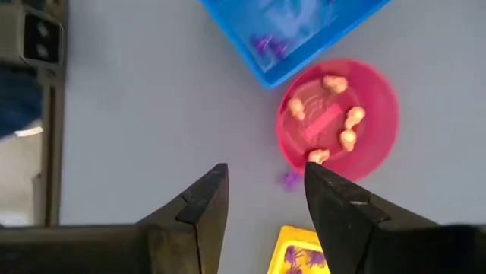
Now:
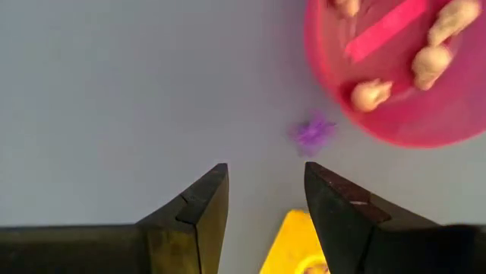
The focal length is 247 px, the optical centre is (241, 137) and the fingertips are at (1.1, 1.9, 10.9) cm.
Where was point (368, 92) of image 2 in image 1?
[315, 156]
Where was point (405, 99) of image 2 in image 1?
[339, 157]
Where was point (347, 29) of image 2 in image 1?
[300, 125]
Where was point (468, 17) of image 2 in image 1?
[359, 116]
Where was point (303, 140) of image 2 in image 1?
[285, 183]
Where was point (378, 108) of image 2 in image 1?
[324, 163]
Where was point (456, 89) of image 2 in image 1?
[365, 151]
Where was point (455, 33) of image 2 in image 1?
[356, 123]
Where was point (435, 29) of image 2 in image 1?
[346, 122]
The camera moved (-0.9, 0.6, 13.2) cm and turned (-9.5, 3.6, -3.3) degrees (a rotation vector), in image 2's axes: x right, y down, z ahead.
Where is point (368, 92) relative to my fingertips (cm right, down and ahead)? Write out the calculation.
Same point in image 1: (315, 156)
Lens distortion: small
Without the rotation = (315, 156) rotated by (9.5, -3.6, 3.3) degrees = (298, 119)
Parallax in x = 298 - 368 = -70 px
Pixels from centre = 298 - 241 = 57 px
Depth = (focal length * move right - pixels from centre * move ahead) / parallax = (247 * (-0.9) - 57 * 13.2) / (-70) = (-222.3 - 752.4) / (-70) = -974.7 / (-70) = 13.9 cm
Right of the camera = (x - centre x) * depth / focal length = (368 - 241) * 13.9 / 247 = 7.1 cm
Down from the camera = (y - centre y) * depth / focal length = (92 - 137) * 13.9 / 247 = -2.5 cm
From the fingertips = (right, down, depth) - fingertips = (7.1, -2.5, 13.9) - (1.1, 1.9, 10.9) = (6.0, -4.4, 3.0) cm
If I closed now, would that point be between the fingertips? no
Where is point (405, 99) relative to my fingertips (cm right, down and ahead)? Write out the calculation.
Same point in image 1: (339, 157)
Lens distortion: small
Without the rotation = (339, 157) rotated by (9.5, -3.6, 3.3) degrees = (321, 121)
Parallax in x = 321 - 405 = -84 px
Pixels from centre = 321 - 241 = 80 px
Depth = (focal length * move right - pixels from centre * move ahead) / parallax = (247 * (-0.9) - 80 * 13.2) / (-84) = (-222.3 - 1056) / (-84) = -1278.3 / (-84) = 15.2 cm
Right of the camera = (x - centre x) * depth / focal length = (405 - 241) * 15.2 / 247 = 10.1 cm
Down from the camera = (y - centre y) * depth / focal length = (99 - 137) * 15.2 / 247 = -2.3 cm
From the fingertips = (right, down, depth) - fingertips = (10.1, -2.3, 15.2) - (1.1, 1.9, 10.9) = (9.0, -4.2, 4.3) cm
If I closed now, would that point be between the fingertips? no
